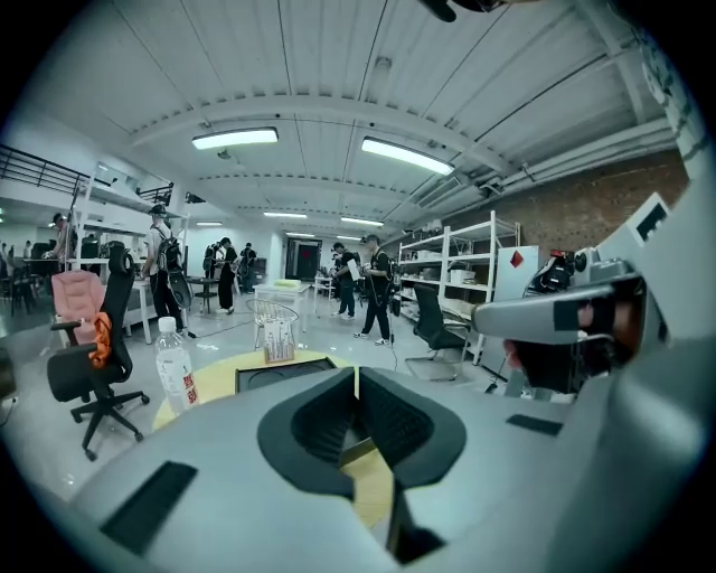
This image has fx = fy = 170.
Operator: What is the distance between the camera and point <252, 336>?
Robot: Along the camera's viewing axis, point <252, 336> is 221.7 cm out.
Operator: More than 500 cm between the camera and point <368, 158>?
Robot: Nope.
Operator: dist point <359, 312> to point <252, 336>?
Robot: The estimated distance from point <252, 336> to point <359, 312> is 268.2 cm.
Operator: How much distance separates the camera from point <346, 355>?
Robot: From the lens, point <346, 355> is about 209.2 cm away.
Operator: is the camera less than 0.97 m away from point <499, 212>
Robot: Nope.
